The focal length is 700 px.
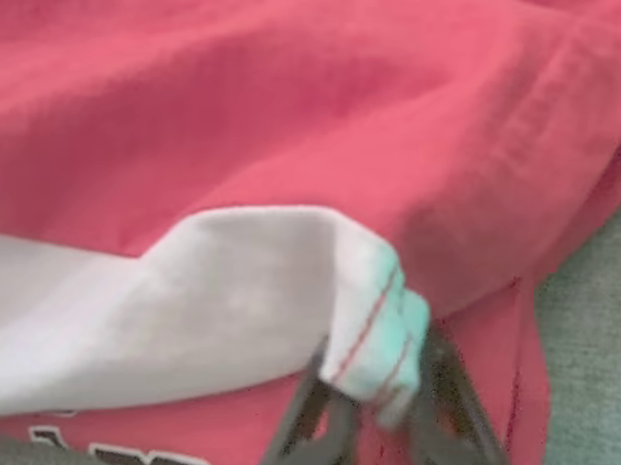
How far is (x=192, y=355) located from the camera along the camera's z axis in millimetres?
115

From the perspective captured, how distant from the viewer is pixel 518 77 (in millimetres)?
117

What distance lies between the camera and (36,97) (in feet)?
0.446

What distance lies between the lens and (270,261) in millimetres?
105

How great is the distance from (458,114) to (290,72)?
0.035 meters

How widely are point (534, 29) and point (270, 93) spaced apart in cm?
4.8

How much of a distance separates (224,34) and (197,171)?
0.99 inches

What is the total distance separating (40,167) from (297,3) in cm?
5.6

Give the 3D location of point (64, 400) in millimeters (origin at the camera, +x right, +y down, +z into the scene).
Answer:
(-42, 29, 123)

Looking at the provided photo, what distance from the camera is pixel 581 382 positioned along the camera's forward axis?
0.106 meters

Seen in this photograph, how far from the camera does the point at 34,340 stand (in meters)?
0.127

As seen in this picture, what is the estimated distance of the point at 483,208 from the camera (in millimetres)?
103

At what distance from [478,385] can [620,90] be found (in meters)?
0.061

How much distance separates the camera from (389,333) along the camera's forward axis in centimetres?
9.0

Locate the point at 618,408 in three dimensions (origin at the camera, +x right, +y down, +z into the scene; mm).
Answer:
(47, 27, 102)

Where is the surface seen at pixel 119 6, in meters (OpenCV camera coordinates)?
(-0.041, -0.049, 0.162)

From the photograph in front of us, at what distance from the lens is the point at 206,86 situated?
0.133 meters
